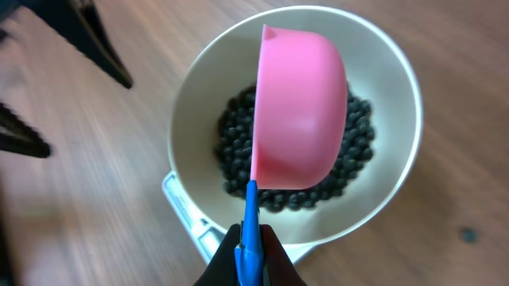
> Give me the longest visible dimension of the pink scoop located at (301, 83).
2.8 inches
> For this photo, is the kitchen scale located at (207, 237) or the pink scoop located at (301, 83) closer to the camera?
the pink scoop
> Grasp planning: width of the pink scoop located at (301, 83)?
1.5 inches
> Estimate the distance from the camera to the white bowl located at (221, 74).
8.8 inches
